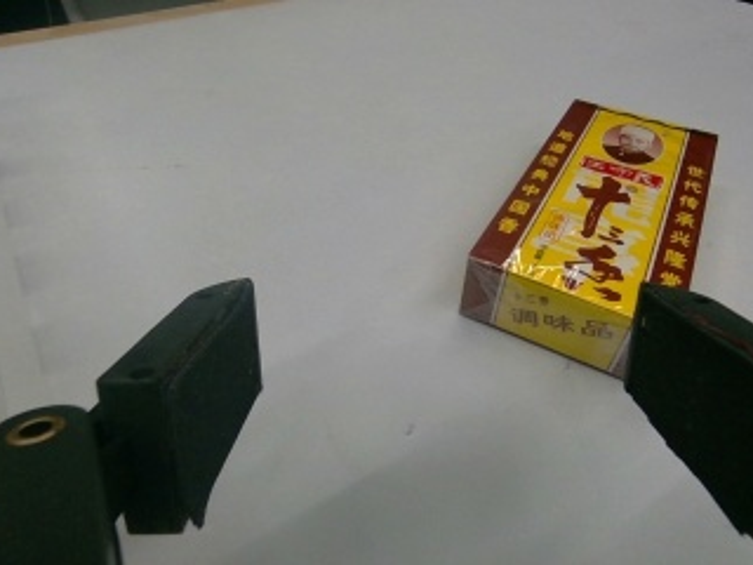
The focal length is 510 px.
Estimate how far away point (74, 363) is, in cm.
14.2
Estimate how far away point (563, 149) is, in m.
0.188
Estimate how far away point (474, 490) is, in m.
0.120
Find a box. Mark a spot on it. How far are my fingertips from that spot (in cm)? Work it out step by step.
Where the fingertips would meet: pixel (436, 316), depth ≈ 11.4 cm
Box: pixel (591, 231), depth ≈ 15.3 cm
Ahead = object depth - fingertip depth = 15.3 - 11.4 = 3.9 cm
Right of the fingertips ≈ 5.0 cm
Down from the fingertips ≈ -2.3 cm
Straight-line distance = √(ahead² + right² + down²) = √(3.9² + 5.0² + (-2.3)²) = 6.7 cm
